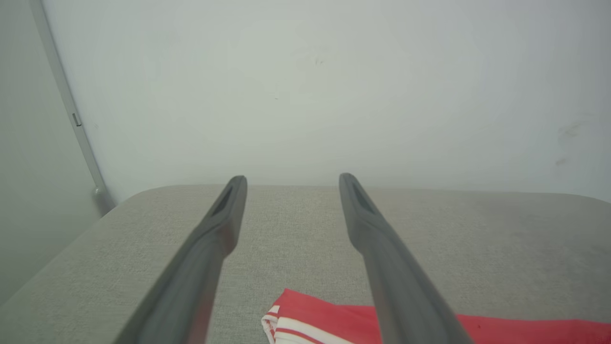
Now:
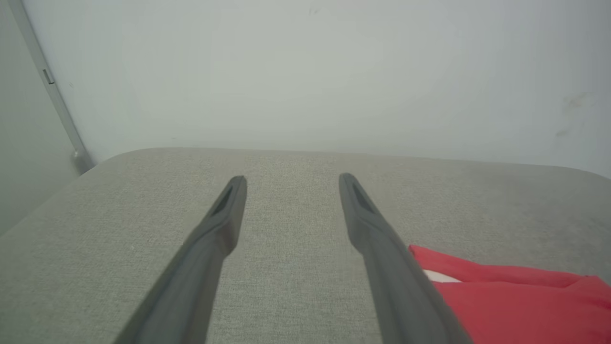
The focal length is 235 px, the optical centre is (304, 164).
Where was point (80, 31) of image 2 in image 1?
[109, 80]
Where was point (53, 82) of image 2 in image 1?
[80, 124]
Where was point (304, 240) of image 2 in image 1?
[321, 276]
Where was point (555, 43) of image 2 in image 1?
[545, 78]
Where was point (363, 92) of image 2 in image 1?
[367, 128]
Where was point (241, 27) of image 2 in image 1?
[255, 75]
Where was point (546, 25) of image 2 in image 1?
[535, 62]
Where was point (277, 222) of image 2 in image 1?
[295, 258]
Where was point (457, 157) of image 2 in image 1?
[461, 186]
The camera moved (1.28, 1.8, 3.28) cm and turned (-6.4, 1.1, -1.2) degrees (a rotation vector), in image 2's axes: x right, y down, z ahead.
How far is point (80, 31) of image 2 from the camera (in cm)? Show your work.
Match in image 1: (109, 80)
Lens distortion: too large to triangulate
Depth ~ 51.8 cm
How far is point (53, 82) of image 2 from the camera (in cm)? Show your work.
Match in image 1: (80, 124)
Lens distortion: too large to triangulate
Depth ~ 57.5 cm
